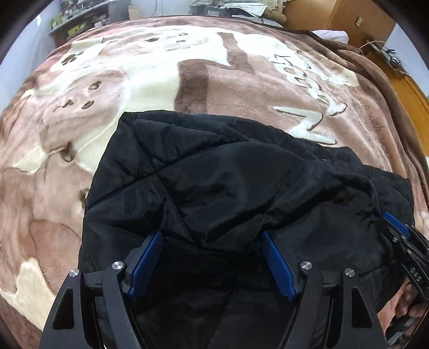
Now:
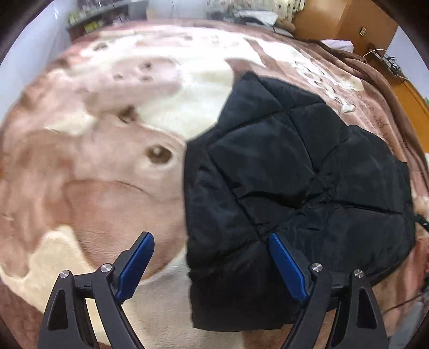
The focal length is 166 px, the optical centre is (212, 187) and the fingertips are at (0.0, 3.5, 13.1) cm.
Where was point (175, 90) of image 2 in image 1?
[109, 117]
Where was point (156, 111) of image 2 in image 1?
[90, 146]
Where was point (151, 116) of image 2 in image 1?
[85, 153]
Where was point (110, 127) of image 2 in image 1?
[55, 166]
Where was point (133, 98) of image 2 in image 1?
[72, 133]
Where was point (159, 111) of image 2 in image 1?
[92, 146]
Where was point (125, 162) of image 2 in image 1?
[65, 205]
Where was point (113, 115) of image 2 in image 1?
[58, 153]
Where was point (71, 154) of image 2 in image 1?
[30, 194]
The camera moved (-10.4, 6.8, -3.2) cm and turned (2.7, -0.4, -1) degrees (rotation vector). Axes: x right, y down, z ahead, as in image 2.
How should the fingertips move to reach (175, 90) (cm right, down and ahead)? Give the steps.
In image 1: (109, 117)
Lens distortion: too large to triangulate
Depth by eye ≈ 26.7 cm
Right of the camera ≈ -7.0 cm
Down from the camera ≈ -18.3 cm
From the fingertips = (right, down, depth) − fingertips = (-7.0, -18.3, 26.7) − (0.0, 3.5, 13.1) = (-7.0, -21.8, 13.6) cm
Between the fingers? no
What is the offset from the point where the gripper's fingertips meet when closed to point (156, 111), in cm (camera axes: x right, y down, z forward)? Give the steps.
In image 1: (90, 146)
Lens distortion: too large to triangulate
Depth by eye ≈ 24.7 cm
Right of the camera ≈ -9.4 cm
Down from the camera ≈ -12.8 cm
From the fingertips = (right, down, depth) − fingertips = (-9.4, -12.8, 24.7) − (0.0, 3.5, 13.1) = (-9.4, -16.3, 11.6) cm
Between the fingers? no
